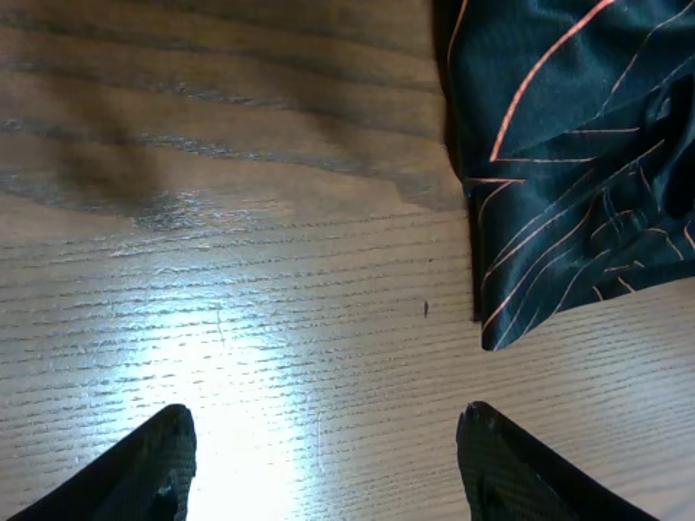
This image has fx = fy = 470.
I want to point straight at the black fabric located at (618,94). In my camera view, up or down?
up
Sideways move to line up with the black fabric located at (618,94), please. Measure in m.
0.099 metres to the right
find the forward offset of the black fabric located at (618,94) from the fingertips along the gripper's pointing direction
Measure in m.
0.097 metres
